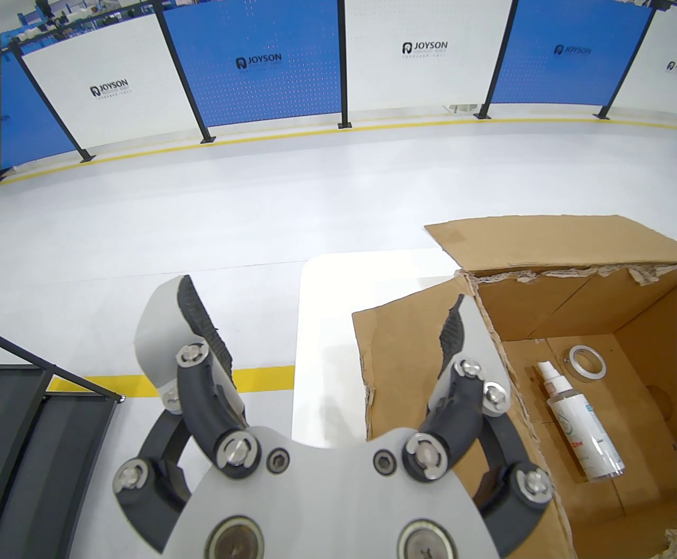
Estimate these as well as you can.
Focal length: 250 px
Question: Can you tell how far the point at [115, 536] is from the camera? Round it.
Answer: The camera is 71 cm from the point at [115, 536].

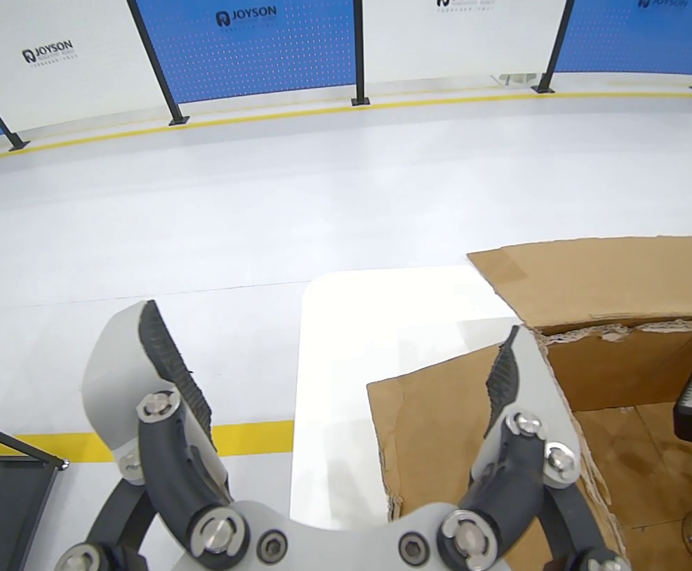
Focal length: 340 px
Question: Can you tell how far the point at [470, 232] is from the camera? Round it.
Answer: The camera is 160 cm from the point at [470, 232].

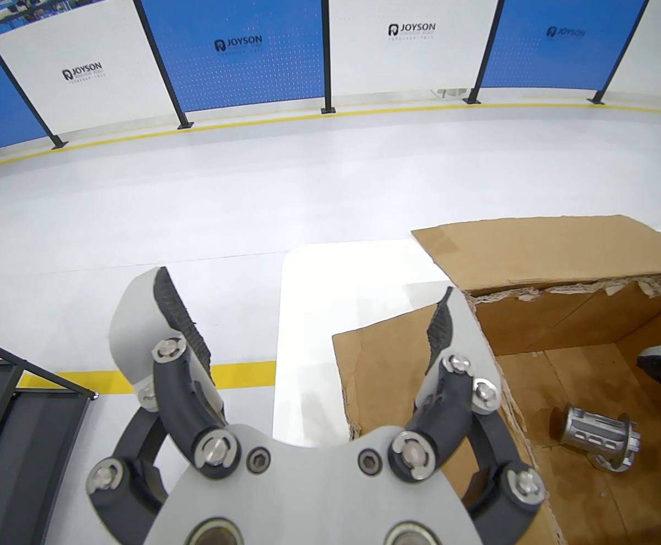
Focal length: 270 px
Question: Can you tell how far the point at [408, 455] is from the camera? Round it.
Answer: The camera is 7 cm from the point at [408, 455].

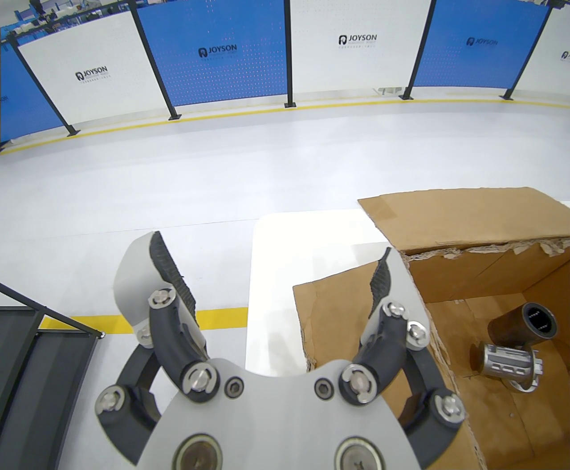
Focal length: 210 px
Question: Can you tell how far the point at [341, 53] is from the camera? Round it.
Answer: The camera is 219 cm from the point at [341, 53].

